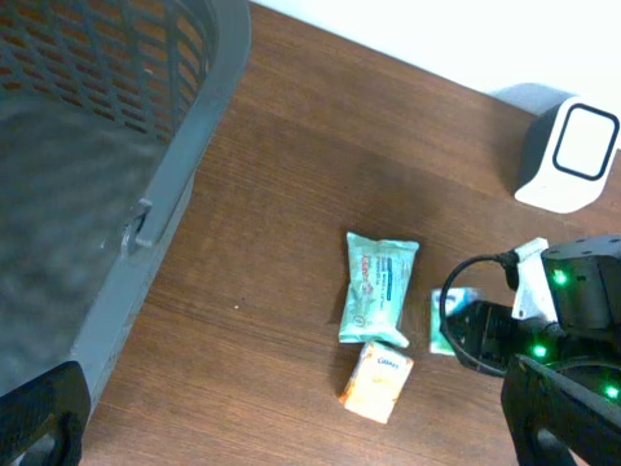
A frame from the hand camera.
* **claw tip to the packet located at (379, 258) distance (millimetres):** 408
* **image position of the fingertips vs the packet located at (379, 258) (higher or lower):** lower
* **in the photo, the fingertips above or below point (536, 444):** above
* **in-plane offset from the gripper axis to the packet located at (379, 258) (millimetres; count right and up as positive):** 95, -169
